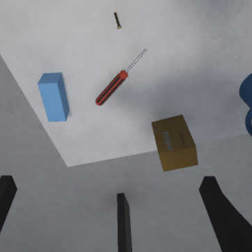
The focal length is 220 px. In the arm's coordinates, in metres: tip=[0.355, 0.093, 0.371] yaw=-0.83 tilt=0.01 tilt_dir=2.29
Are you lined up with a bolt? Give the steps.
Bolt: at (117, 21)
Spot straight below the gripper: (111, 22)
Error right in the image ≈ 0.008 m
Error up in the image ≈ 0.003 m
Image right, in the arm's axes = (cos(yaw), sin(yaw)) = (cos(-0.83), sin(-0.83)) = (0.675, -0.738)
Image up, in the arm's axes = (-sin(yaw), cos(yaw)) = (0.738, 0.675)
Move = error right × image right + error up × image up = 0.008 × (0.675, -0.738) + 0.003 × (0.738, 0.675) = (0.008, -0.004) m
Target = tip + move = (0.355, 0.093) + (0.008, -0.004) = (0.363, 0.089) m
Length of the move = √(0.008² + (-0.004)²) = 0.009 m
Lined up (within 0.02 m)? 0.009 < 0.02, so yes
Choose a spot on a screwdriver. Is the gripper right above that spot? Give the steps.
Screwdriver: at (115, 83)
Spot straight below the gripper: (111, 22)
Error right in the image ≈ 0.008 m
Error up in the image ≈ -0.090 m
Image right, in the arm's axes = (cos(yaw), sin(yaw)) = (cos(-0.83), sin(-0.83)) = (0.675, -0.738)
Image up, in the arm's axes = (-sin(yaw), cos(yaw)) = (0.738, 0.675)
Move = error right × image right + error up × image up = 0.008 × (0.675, -0.738) + (-0.090) × (0.738, 0.675) = (-0.061, -0.067) m
Target = tip + move = (0.355, 0.093) + (-0.061, -0.067) = (0.294, 0.026) m
Length of the move = √((-0.061)² + (-0.067)²) = 0.091 m
Lined up (within 0.02 m)? 0.091 ≥ 0.02, so no
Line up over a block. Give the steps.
Block: at (54, 96)
Spot straight below the gripper: (111, 22)
Error right in the image ≈ -0.092 m
Error up in the image ≈ -0.105 m
Image right, in the arm's axes = (cos(yaw), sin(yaw)) = (cos(-0.83), sin(-0.83)) = (0.675, -0.738)
Image up, in the arm's axes = (-sin(yaw), cos(yaw)) = (0.738, 0.675)
Move = error right × image right + error up × image up = -0.092 × (0.675, -0.738) + (-0.105) × (0.738, 0.675) = (-0.140, -0.003) m
Target = tip + move = (0.355, 0.093) + (-0.140, -0.003) = (0.215, 0.090) m
Length of the move = √((-0.140)² + (-0.003)²) = 0.140 m
Lined up before moving (within 0.02 m)? 0.140 ≥ 0.02, so no
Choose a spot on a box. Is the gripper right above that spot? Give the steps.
Box: at (174, 143)
Spot straight below the gripper: (111, 22)
Error right in the image ≈ 0.110 m
Error up in the image ≈ -0.172 m
Image right, in the arm's axes = (cos(yaw), sin(yaw)) = (cos(-0.83), sin(-0.83)) = (0.675, -0.738)
Image up, in the arm's axes = (-sin(yaw), cos(yaw)) = (0.738, 0.675)
Move = error right × image right + error up × image up = 0.110 × (0.675, -0.738) + (-0.172) × (0.738, 0.675) = (-0.053, -0.197) m
Target = tip + move = (0.355, 0.093) + (-0.053, -0.197) = (0.302, -0.104) m
Length of the move = √((-0.053)² + (-0.197)²) = 0.204 m
Lined up (within 0.02 m)? 0.204 ≥ 0.02, so no
